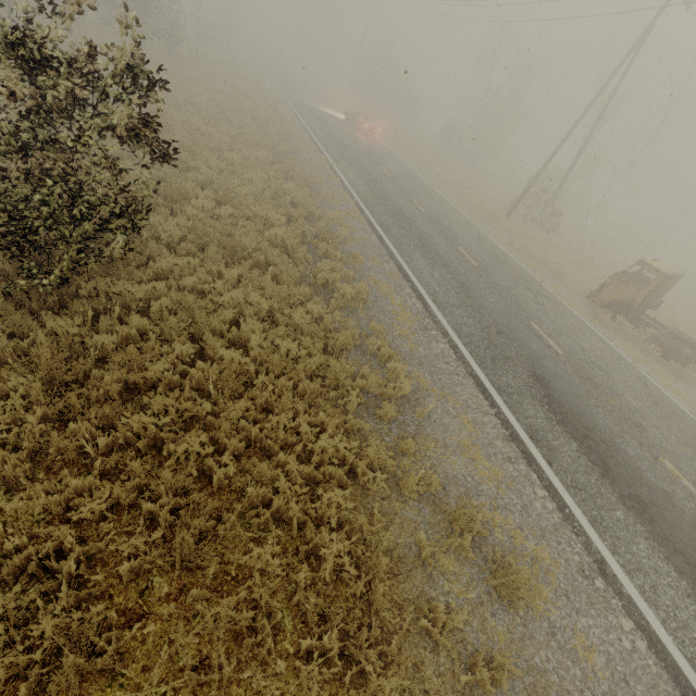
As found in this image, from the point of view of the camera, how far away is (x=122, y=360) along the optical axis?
557 cm

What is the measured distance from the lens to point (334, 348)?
7484 mm

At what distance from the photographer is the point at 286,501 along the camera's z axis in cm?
499

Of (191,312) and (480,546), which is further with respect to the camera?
(191,312)

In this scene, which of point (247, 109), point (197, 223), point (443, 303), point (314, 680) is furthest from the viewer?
point (247, 109)

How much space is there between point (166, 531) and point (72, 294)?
5.14 m

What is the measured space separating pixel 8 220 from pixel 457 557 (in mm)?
7815

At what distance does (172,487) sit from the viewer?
4.57 m

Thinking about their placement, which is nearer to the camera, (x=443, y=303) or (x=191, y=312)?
(x=191, y=312)

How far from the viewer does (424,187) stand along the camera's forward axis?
2136cm

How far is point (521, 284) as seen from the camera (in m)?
13.9

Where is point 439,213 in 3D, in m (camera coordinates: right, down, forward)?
(4.70, -6.87, 17.81)

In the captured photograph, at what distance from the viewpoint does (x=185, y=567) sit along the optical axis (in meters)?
4.16

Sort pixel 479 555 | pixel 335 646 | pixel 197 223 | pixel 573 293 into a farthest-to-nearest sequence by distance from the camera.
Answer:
pixel 573 293 > pixel 197 223 > pixel 479 555 > pixel 335 646

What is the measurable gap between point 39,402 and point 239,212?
26.0 feet

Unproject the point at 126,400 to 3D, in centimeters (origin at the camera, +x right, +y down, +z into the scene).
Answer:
(-349, 83, 548)

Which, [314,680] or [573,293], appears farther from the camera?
[573,293]

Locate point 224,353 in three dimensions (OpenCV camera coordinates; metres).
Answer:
(-2.19, 0.11, 6.16)

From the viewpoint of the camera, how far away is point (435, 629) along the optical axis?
4113 mm

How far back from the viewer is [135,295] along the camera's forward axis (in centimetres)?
675
